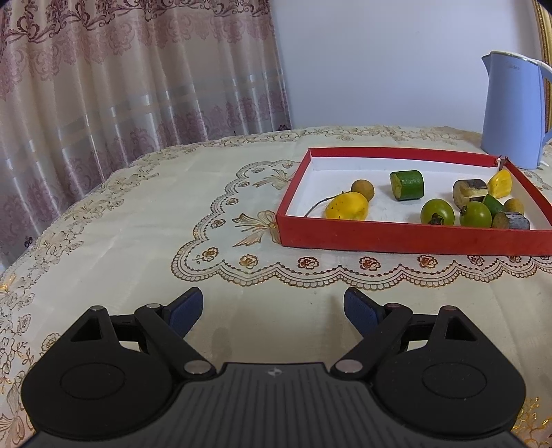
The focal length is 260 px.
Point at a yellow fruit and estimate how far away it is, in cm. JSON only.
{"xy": [347, 206], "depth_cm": 23.5}
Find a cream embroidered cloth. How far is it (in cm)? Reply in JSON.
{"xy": [175, 221], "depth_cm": 31.2}
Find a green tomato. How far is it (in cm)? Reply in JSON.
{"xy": [434, 206], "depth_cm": 20.3}
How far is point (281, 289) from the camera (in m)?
0.197
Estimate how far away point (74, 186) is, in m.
0.612
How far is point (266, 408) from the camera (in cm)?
4.7
